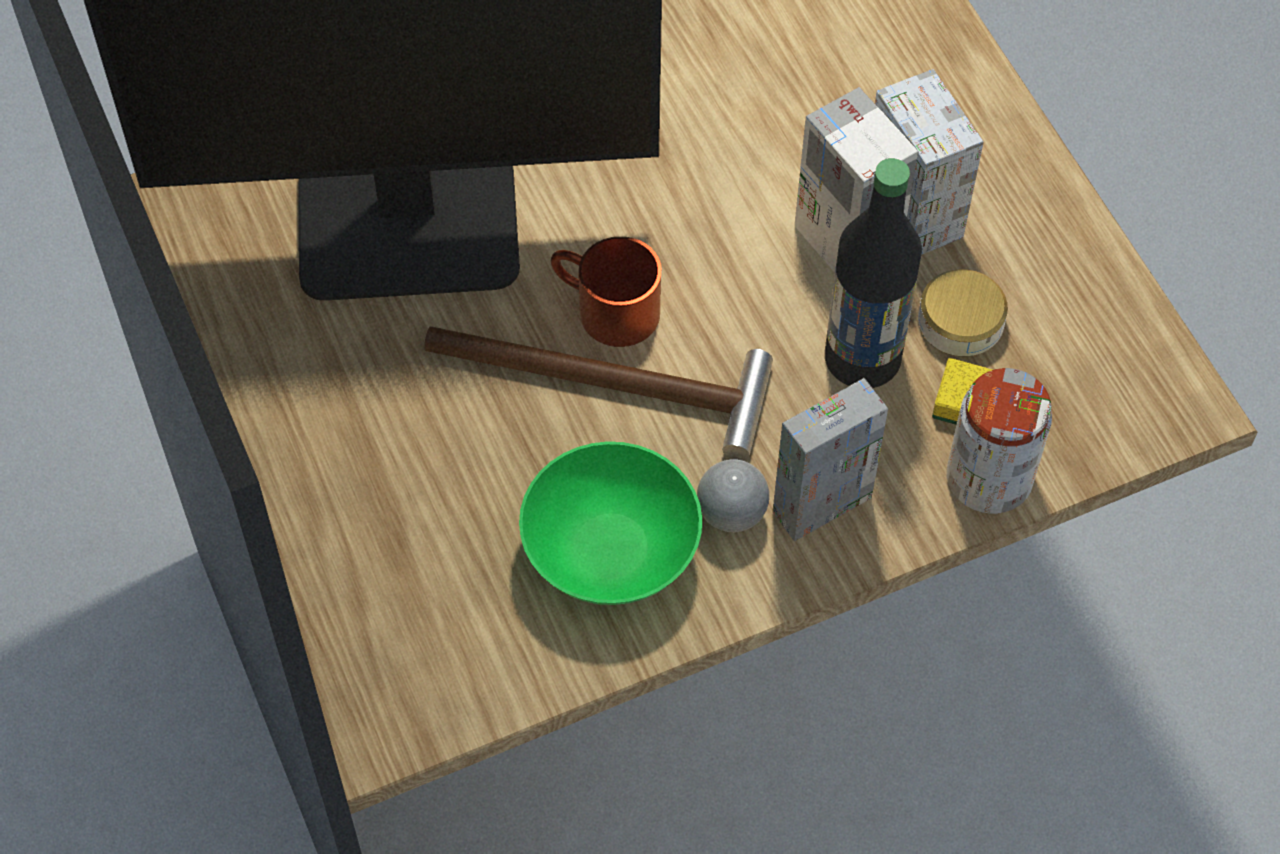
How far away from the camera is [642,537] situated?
221.6 cm

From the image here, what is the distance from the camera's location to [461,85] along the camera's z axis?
2206mm

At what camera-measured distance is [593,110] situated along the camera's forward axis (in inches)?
88.72

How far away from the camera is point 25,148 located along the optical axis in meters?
3.46

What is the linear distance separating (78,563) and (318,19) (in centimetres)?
123.0

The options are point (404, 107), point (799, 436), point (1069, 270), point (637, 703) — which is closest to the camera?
point (799, 436)

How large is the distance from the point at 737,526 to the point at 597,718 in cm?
88.1

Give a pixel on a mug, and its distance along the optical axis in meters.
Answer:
(615, 289), 2.357 meters

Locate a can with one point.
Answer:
[962, 312]

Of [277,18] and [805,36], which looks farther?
[805,36]

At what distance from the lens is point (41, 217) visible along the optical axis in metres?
3.40

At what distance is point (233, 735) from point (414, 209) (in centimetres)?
90.9

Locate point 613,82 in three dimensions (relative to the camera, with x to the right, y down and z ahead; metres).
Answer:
(-0.025, -0.323, 2.219)

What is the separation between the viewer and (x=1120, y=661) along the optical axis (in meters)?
3.05

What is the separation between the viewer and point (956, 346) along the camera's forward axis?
7.562 feet

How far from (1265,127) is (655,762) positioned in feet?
4.43

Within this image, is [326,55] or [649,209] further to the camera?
[649,209]

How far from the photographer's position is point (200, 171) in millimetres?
2287

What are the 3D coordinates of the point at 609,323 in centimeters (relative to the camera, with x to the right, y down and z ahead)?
(-3.0, -10.0, 229.4)
